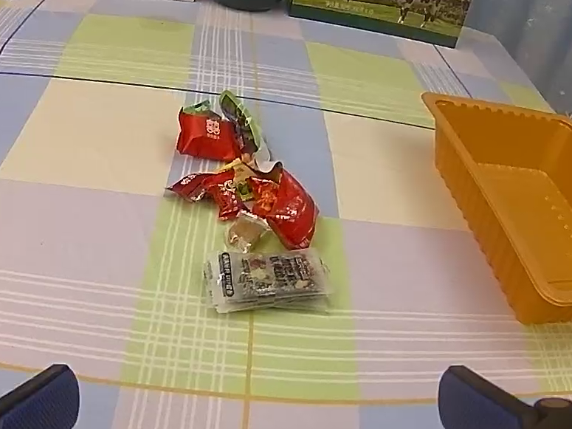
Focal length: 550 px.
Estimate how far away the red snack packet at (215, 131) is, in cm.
50.1
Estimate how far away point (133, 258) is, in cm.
39.2
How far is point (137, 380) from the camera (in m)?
0.323
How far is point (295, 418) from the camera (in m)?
0.323
